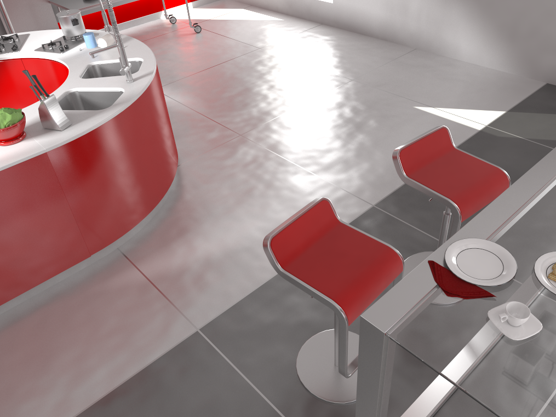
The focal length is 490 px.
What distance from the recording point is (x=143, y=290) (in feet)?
9.63

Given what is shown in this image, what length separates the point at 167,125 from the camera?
3.59 meters

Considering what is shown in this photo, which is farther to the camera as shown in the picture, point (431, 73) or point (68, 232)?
point (431, 73)

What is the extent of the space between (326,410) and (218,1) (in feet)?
23.2

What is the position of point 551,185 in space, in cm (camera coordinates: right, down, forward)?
(103, -9, 183)

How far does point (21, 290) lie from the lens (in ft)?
9.34

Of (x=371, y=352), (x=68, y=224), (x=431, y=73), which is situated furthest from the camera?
(x=431, y=73)

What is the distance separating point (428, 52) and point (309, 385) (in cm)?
437

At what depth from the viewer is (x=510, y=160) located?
12.2 feet

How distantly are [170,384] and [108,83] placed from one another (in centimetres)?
198

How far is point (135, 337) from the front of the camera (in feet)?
8.73

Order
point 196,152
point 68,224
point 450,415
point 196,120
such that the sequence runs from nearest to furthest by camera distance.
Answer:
point 450,415 → point 68,224 → point 196,152 → point 196,120

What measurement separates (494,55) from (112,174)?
402cm

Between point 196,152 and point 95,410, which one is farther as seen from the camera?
point 196,152

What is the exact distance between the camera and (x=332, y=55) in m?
5.65

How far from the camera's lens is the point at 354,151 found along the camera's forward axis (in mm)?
3983

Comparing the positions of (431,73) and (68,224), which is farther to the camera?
(431,73)

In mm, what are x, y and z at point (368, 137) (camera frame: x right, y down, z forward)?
(771, -607, 4143)

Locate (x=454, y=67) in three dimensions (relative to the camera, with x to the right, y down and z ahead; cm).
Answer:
(187, -150, 514)

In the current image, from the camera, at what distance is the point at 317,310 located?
8.90ft

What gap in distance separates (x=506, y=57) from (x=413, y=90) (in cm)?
103

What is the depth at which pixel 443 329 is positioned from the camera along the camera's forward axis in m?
1.36

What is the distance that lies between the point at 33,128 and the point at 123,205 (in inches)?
27.1
